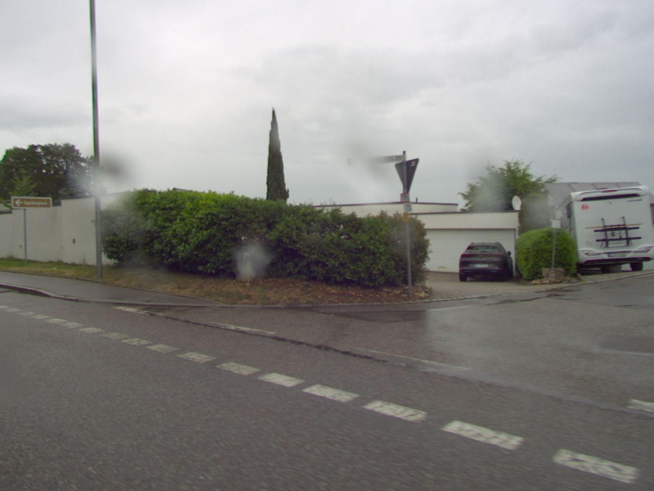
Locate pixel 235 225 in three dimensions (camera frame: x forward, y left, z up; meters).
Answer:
(11.48, 2.15, 0.45)

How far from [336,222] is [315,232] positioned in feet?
1.98

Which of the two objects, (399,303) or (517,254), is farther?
(517,254)

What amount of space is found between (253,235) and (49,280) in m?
7.28

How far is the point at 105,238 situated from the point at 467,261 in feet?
42.4

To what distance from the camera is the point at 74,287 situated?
12977 mm

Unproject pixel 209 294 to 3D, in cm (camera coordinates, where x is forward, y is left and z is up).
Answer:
(1074, 257, -104)

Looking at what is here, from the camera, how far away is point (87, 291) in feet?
40.4

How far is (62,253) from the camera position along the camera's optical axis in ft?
64.0

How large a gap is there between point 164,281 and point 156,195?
8.42 ft

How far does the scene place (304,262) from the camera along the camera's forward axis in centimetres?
1090

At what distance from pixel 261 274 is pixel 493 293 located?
17.3ft

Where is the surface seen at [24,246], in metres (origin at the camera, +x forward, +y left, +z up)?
(22.33, 14.06, -0.06)

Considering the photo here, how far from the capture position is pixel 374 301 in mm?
10364

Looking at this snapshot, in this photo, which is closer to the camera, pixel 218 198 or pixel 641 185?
pixel 218 198

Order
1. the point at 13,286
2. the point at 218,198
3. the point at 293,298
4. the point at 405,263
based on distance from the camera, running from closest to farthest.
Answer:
1. the point at 293,298
2. the point at 405,263
3. the point at 218,198
4. the point at 13,286

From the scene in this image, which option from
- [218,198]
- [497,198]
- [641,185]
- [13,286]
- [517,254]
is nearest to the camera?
[218,198]

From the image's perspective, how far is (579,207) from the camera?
17.4 meters

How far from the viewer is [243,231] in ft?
37.5

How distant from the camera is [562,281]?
13.5 meters

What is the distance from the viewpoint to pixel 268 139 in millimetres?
30674

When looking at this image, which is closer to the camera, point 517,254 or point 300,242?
point 300,242

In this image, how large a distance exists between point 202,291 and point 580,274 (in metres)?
10.4
